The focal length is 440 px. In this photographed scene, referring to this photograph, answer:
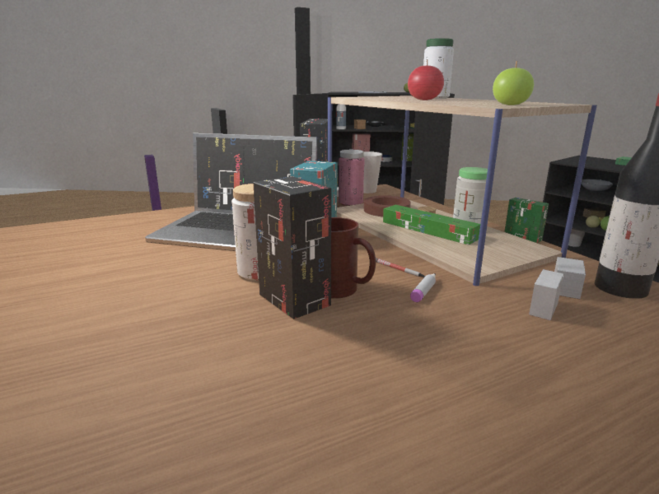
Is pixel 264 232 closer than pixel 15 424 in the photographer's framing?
No

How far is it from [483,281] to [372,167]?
634mm

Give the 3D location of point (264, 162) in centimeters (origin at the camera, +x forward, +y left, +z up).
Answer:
(103.3, 15.0, 19.6)

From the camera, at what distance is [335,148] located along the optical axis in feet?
9.472

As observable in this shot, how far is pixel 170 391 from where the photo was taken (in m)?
0.483

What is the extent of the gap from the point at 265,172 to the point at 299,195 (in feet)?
1.604

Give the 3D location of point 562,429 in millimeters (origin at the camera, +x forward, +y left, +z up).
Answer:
(432, -226, -177)

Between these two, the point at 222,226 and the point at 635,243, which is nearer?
the point at 635,243

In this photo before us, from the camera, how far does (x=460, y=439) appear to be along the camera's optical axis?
1.377 ft

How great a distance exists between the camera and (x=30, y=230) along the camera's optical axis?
0.995m

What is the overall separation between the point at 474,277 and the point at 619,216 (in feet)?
0.753

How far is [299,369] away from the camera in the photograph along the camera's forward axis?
52.0cm

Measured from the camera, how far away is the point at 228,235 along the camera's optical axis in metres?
0.926

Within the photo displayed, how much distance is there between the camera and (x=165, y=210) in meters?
1.148

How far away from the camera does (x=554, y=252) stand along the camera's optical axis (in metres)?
0.841

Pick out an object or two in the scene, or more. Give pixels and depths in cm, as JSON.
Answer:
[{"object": "cup", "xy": [371, 170], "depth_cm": 129.5}, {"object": "box", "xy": [526, 219], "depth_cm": 92.0}, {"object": "marker", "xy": [422, 288], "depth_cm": 68.3}]

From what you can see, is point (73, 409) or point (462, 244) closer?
point (73, 409)

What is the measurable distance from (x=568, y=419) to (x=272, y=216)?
0.418 metres
